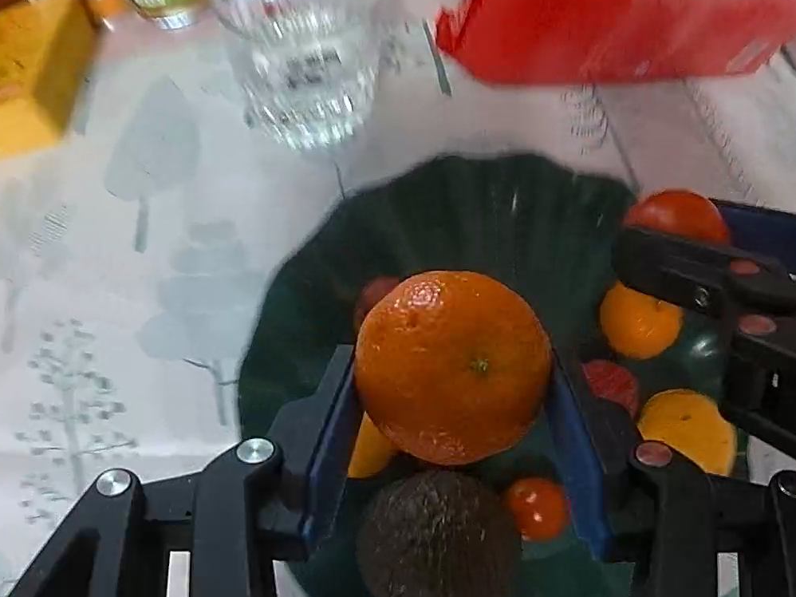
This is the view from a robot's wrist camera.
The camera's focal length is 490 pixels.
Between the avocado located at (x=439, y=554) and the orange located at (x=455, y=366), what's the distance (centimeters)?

About 8.0 cm

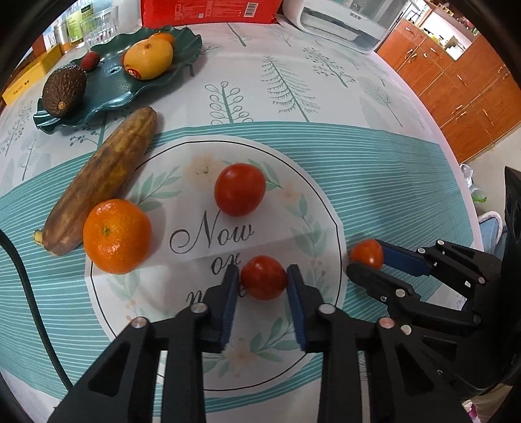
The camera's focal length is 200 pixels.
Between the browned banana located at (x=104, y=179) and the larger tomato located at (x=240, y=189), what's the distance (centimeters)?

About 9.1 cm

